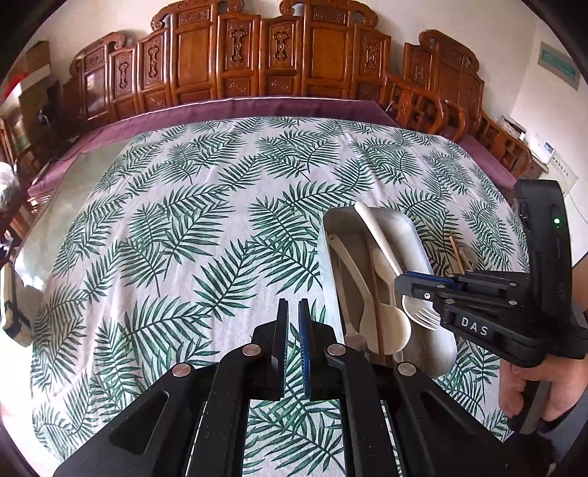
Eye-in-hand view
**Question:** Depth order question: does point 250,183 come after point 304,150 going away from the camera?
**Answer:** Nope

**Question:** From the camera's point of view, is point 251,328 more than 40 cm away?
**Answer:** Nope

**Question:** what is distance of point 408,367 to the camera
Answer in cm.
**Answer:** 6.4

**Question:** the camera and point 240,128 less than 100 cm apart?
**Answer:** Yep

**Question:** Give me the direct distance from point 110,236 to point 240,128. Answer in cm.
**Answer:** 38.1

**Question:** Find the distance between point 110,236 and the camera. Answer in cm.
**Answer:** 28.0

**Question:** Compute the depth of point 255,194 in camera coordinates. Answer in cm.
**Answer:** 34.7

